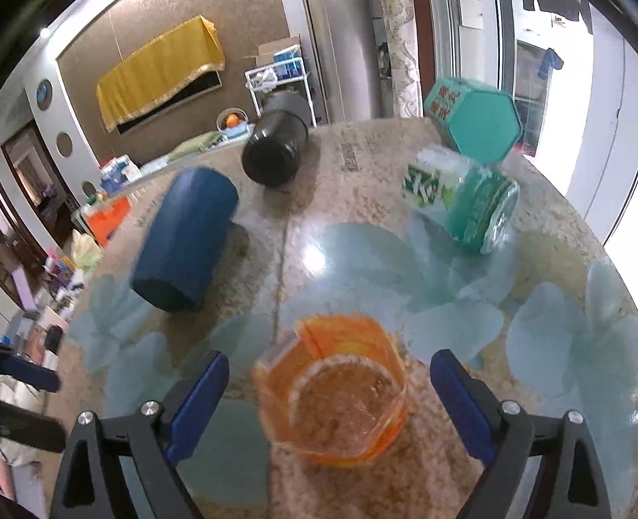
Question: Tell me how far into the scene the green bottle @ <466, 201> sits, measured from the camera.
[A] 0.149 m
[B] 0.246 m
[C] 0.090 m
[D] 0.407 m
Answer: A

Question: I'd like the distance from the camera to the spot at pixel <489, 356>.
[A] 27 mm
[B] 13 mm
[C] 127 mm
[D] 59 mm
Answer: C

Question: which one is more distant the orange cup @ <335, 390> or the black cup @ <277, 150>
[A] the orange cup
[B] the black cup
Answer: B

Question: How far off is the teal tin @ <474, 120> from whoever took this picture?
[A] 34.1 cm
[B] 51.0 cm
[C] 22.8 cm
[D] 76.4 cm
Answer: C

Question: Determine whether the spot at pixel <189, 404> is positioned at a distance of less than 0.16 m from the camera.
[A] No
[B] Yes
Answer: B

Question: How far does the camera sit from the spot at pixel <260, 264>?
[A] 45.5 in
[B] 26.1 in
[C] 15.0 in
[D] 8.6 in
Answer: D

